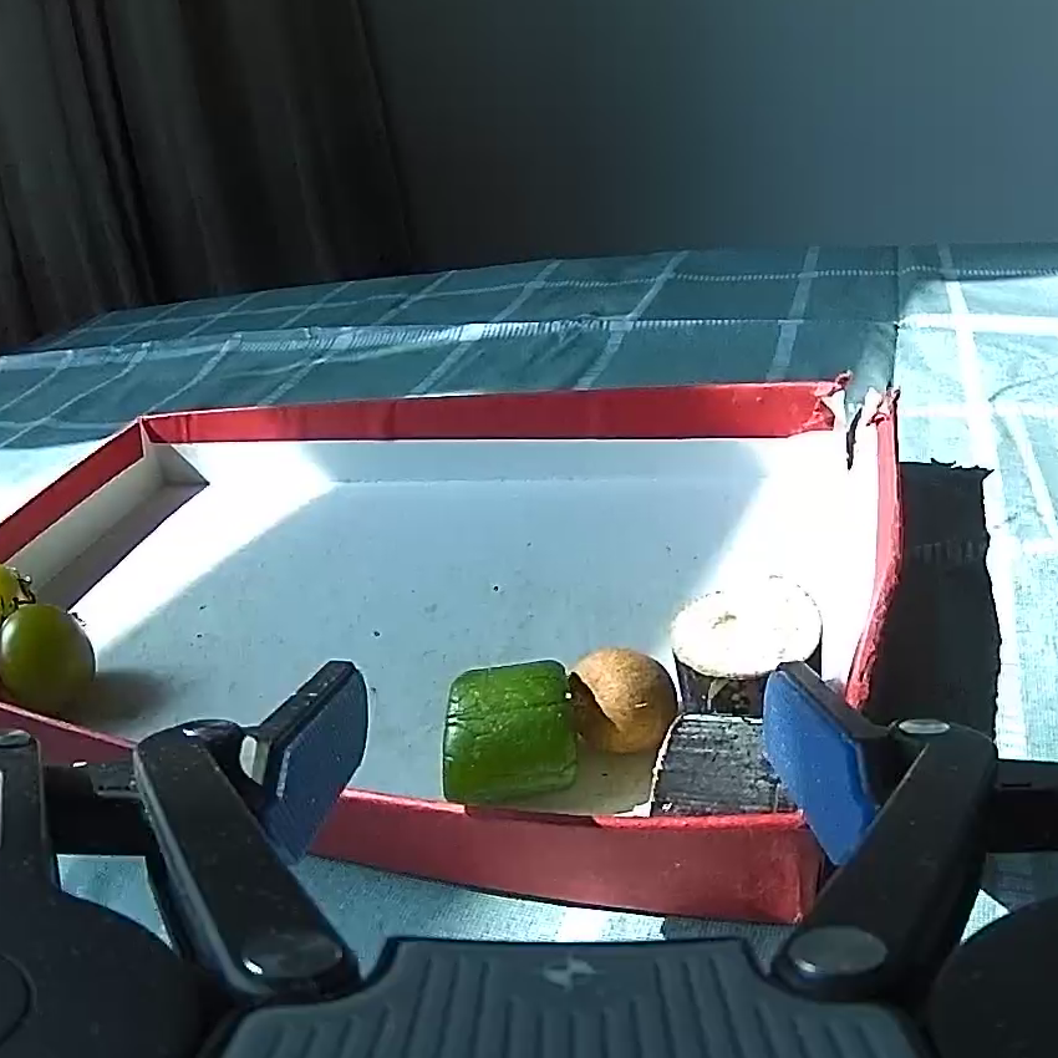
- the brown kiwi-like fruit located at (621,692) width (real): 2.4cm.
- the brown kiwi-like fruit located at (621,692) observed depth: 20.8cm.
